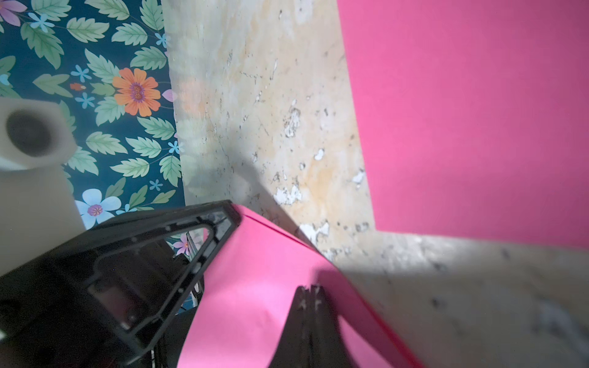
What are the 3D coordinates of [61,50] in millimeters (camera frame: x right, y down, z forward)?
(-503, -248, 427)

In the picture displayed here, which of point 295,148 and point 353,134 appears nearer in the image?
point 353,134

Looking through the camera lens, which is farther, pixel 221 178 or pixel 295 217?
pixel 221 178

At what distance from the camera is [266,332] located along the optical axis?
114mm

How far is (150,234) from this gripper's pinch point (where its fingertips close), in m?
0.084

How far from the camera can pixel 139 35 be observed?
0.497 m

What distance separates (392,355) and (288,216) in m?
0.068

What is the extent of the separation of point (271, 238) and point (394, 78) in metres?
0.088

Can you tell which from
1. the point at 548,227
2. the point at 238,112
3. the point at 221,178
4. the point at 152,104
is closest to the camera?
the point at 548,227

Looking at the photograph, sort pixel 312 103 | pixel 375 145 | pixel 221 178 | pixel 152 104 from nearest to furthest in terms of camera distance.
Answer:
1. pixel 375 145
2. pixel 312 103
3. pixel 221 178
4. pixel 152 104

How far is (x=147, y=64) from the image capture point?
0.510 m

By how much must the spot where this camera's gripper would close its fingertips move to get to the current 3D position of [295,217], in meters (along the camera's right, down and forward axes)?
(-0.005, -0.032, 0.011)

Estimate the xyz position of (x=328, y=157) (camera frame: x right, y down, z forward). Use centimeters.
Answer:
(1.0, -0.8, 8.3)

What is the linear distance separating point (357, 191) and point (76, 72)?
666 millimetres

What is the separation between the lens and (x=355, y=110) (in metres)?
0.070

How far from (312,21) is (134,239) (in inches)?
4.97

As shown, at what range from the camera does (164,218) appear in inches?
4.07

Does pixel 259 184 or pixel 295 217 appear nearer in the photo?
pixel 295 217

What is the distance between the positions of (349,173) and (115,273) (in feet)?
0.400

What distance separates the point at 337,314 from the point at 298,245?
3.1 centimetres

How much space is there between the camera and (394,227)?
6.3 cm

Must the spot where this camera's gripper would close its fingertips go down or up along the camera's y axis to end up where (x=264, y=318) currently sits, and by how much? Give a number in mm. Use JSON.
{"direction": "down", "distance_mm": 23}

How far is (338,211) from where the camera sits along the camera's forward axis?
82 mm

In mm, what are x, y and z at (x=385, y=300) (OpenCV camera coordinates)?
(27, 38, 69)

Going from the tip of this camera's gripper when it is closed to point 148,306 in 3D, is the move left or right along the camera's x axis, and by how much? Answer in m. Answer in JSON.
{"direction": "left", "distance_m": 0.081}

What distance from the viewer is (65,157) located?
0.115 metres

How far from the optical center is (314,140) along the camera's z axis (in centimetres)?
8.9
